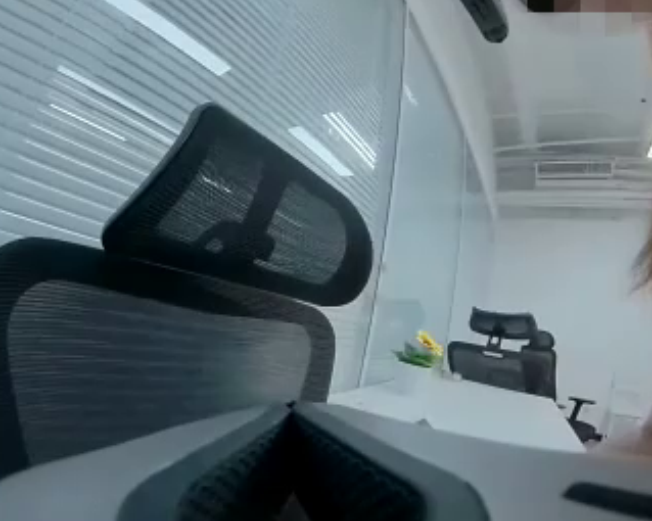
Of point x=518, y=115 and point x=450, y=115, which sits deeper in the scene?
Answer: point x=518, y=115
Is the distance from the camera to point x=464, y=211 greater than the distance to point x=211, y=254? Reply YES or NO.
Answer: YES
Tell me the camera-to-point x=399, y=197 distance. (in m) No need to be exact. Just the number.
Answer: 1.1
